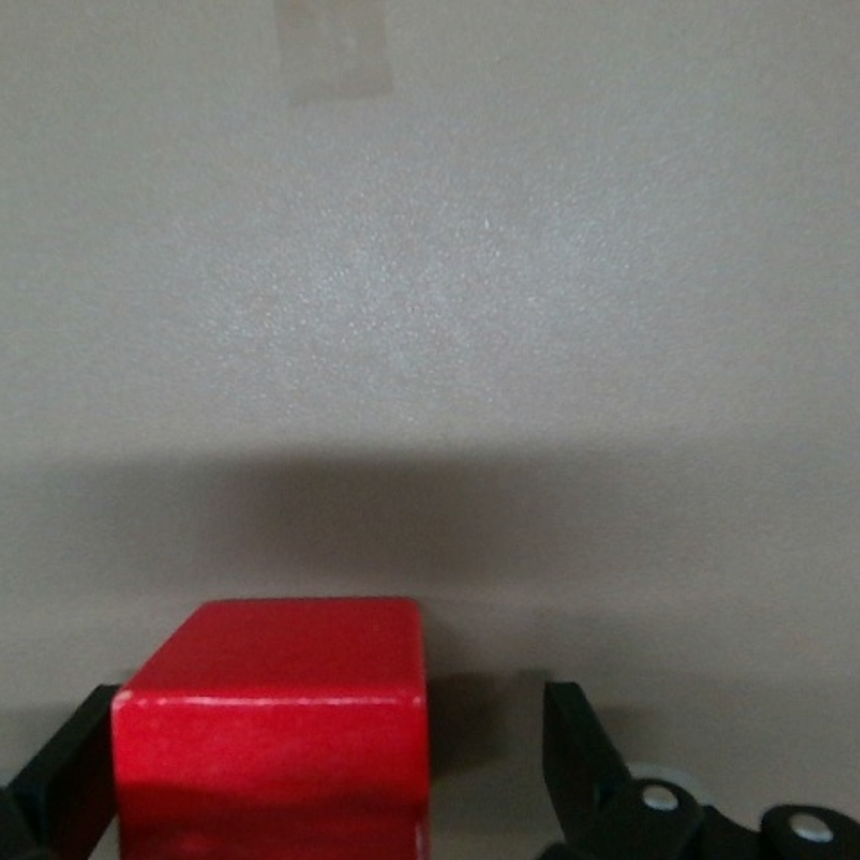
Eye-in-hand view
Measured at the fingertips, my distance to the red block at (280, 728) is 0.057m.
